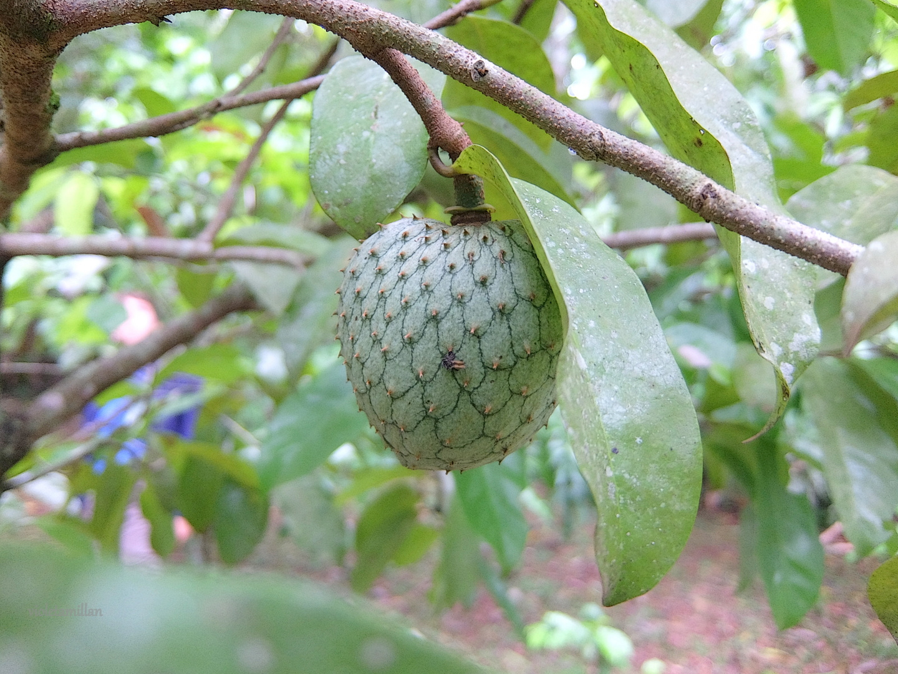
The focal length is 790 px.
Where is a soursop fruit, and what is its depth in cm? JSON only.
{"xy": [451, 341], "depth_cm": 31.0}
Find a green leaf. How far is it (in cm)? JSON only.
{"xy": [613, 394], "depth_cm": 25.2}
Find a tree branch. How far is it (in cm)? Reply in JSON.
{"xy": [126, 363], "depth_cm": 60.3}
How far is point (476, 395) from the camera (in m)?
0.311
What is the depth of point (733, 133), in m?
0.310
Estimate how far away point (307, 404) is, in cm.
54.0
